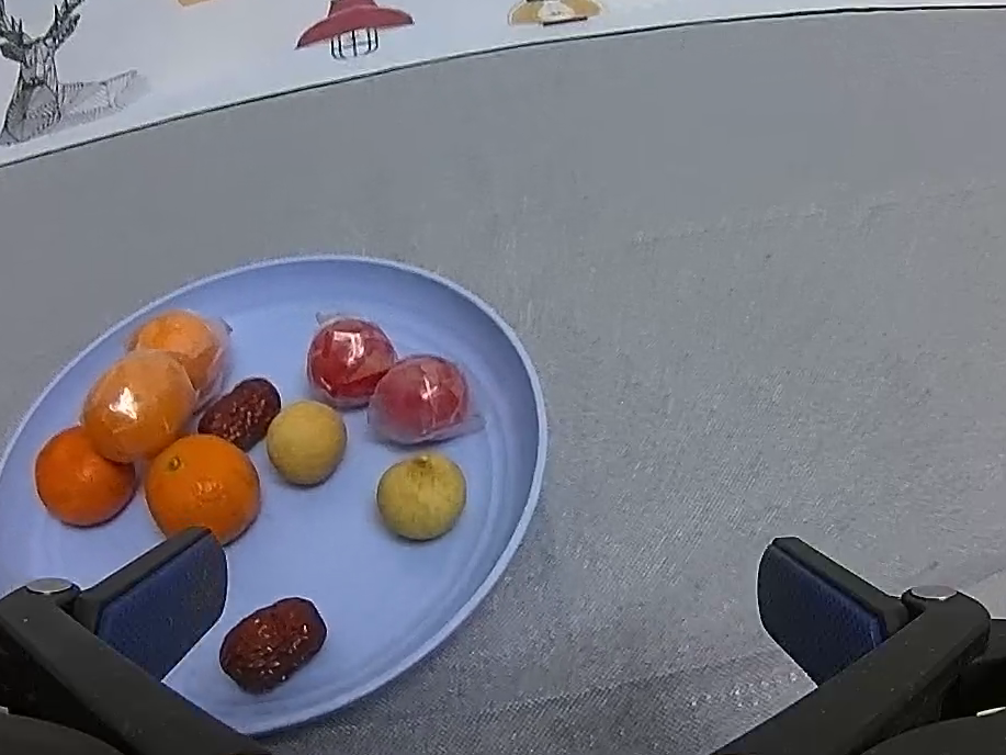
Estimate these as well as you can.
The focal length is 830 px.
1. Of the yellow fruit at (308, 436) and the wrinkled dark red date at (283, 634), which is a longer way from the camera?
the yellow fruit
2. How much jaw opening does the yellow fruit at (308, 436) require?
2.6 cm
